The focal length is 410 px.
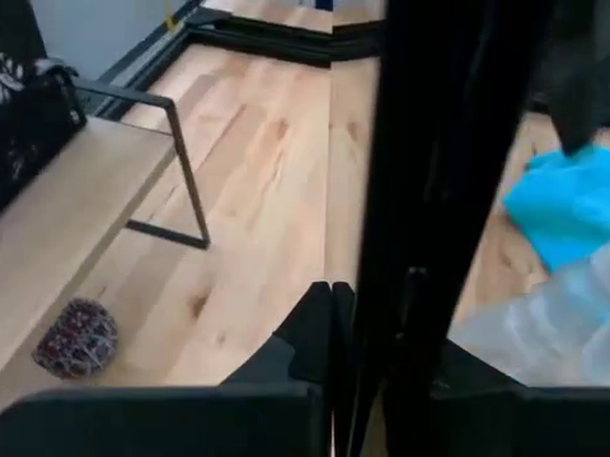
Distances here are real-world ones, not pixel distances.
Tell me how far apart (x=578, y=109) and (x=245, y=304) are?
12.64 inches

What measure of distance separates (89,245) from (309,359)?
0.802 feet

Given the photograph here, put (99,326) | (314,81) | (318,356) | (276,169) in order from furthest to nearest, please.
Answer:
(314,81)
(276,169)
(99,326)
(318,356)

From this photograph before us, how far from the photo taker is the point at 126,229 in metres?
0.463

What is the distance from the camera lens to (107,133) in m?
0.330

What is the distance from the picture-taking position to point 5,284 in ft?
0.812

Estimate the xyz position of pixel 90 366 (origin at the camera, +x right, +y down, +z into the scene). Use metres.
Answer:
(-0.179, 0.115, 0.343)

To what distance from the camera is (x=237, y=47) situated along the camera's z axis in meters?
0.696

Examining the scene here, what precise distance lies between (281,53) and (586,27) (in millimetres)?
574

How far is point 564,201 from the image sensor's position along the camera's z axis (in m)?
0.443

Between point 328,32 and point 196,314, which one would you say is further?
point 328,32

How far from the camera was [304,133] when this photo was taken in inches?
22.46

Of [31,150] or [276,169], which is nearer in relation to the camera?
[31,150]

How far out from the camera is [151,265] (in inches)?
17.08

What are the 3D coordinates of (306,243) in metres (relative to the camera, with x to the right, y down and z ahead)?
(0.002, 0.016, 0.457)

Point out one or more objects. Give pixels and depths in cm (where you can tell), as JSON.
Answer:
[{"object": "small speckled ball", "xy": [78, 337], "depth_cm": 34.2}, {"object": "wire rack", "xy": [162, 160]}]

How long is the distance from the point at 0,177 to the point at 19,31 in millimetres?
91

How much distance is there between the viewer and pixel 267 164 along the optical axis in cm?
53.1
